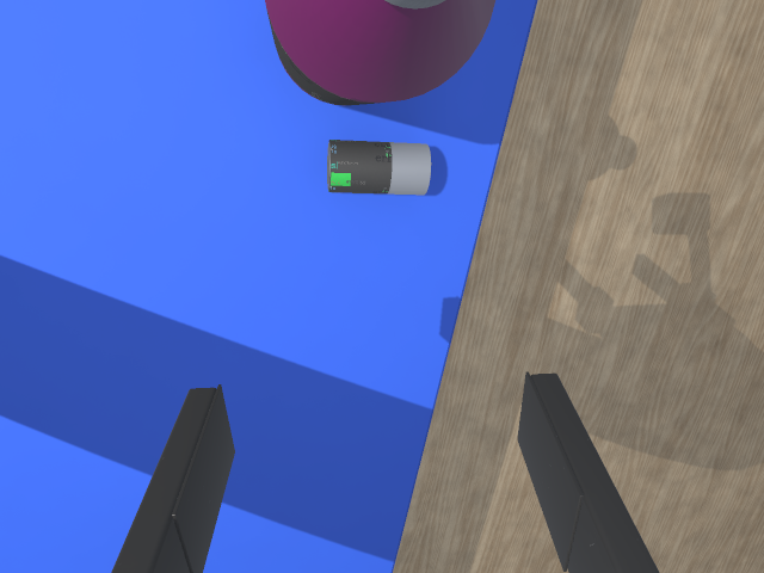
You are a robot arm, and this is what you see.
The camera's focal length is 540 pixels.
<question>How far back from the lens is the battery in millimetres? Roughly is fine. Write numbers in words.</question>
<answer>two hundred sixty-four millimetres</answer>
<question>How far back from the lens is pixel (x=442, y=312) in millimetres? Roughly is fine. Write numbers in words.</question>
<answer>three hundred twenty-two millimetres</answer>
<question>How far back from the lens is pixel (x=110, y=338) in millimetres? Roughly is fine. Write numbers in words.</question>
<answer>two hundred ninety-five millimetres</answer>
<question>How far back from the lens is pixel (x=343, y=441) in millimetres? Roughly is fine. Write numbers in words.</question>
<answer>three hundred thirty-eight millimetres</answer>
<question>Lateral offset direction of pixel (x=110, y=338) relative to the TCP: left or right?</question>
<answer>left</answer>
